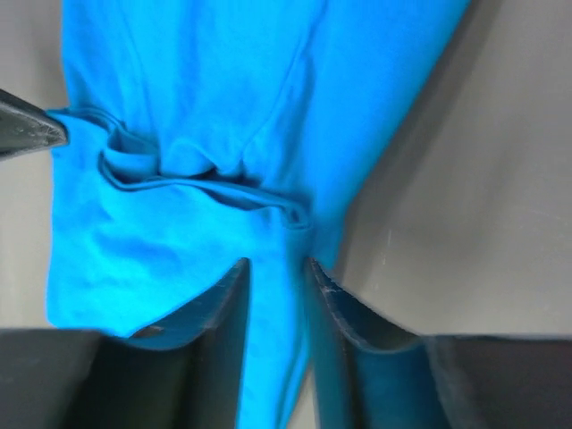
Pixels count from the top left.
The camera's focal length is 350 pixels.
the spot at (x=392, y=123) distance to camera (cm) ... 12.9
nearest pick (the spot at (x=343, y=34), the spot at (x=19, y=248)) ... spot at (x=343, y=34)
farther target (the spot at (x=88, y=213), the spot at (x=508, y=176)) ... spot at (x=88, y=213)
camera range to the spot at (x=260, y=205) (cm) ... 16.2
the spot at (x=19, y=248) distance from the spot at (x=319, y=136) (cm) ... 34.3
